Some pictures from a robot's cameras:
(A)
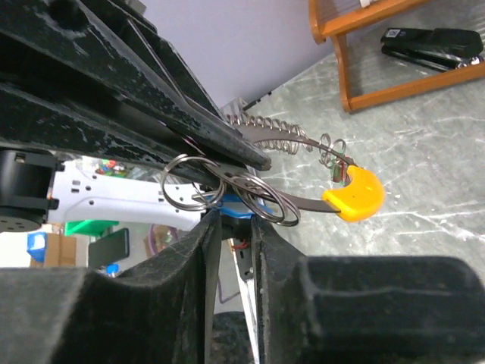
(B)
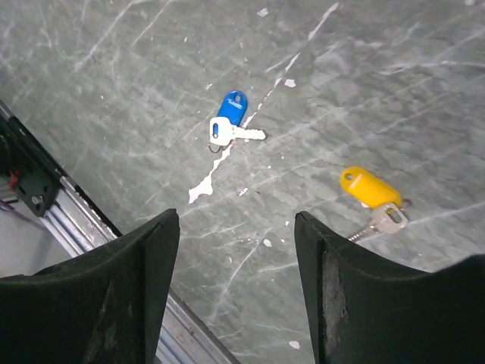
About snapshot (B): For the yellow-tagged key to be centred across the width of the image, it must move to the left.
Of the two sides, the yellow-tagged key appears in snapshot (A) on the right.
